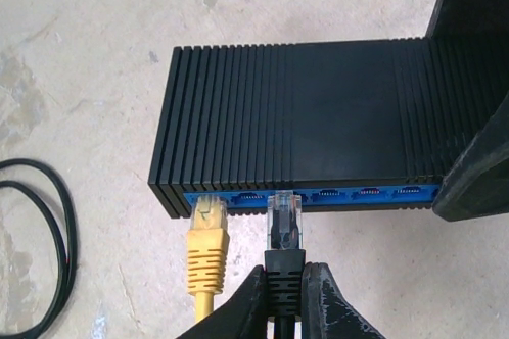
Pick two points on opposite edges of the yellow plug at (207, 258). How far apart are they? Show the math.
Physical span ~ 1.3 cm
Edge pixels: (187, 258), (225, 258)
Span in pixels = 225 - 187 = 38 px
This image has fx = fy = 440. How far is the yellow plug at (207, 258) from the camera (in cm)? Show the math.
Distance = focal length * physical span / span in pixels = 440 * 1.3 / 38 = 15.1 cm
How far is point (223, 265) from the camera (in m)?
0.150
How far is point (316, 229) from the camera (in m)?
0.263
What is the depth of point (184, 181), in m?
0.150
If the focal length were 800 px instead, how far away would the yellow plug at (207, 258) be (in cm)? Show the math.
Distance = focal length * physical span / span in pixels = 800 * 1.3 / 38 = 27.4 cm
